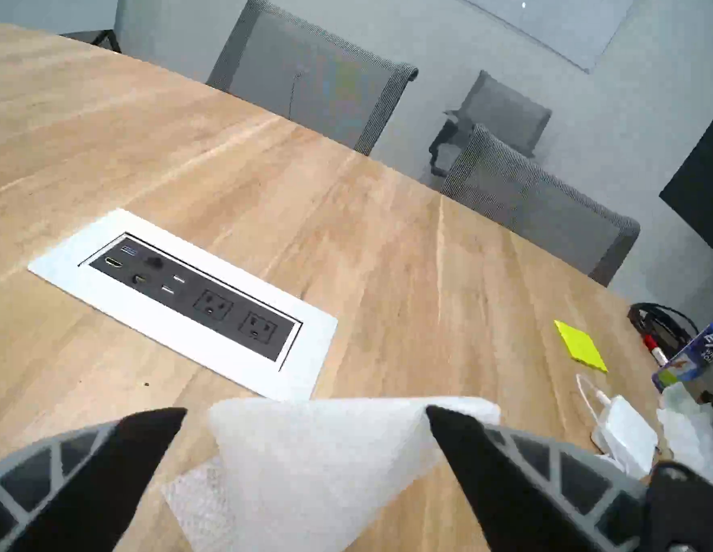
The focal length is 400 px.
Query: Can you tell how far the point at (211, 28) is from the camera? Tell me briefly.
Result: The point at (211, 28) is at a depth of 223 cm.
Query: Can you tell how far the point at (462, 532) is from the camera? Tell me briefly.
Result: The point at (462, 532) is at a depth of 26 cm.
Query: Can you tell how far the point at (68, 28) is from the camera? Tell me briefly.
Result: The point at (68, 28) is at a depth of 182 cm.
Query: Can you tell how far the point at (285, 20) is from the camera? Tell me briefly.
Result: The point at (285, 20) is at a depth of 88 cm.
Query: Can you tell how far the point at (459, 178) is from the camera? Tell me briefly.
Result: The point at (459, 178) is at a depth of 83 cm.
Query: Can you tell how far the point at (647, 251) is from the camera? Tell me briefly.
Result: The point at (647, 251) is at a depth of 238 cm.
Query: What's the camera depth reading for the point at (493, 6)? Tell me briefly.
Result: Looking through the camera, the point at (493, 6) is about 196 cm away.
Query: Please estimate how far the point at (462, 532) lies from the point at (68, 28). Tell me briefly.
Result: Taking depth into account, the point at (462, 532) and the point at (68, 28) are 277 cm apart.
